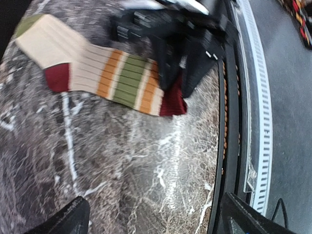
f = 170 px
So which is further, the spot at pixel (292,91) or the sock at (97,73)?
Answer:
the spot at pixel (292,91)
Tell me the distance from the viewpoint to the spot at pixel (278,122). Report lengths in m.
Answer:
0.263 m
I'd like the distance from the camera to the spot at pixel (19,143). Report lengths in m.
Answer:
0.177 m
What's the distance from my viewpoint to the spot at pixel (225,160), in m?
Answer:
0.234 m
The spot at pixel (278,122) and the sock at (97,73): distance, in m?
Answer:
0.333 m
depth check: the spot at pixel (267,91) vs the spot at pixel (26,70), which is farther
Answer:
the spot at pixel (267,91)
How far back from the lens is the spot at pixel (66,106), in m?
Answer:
0.201 m
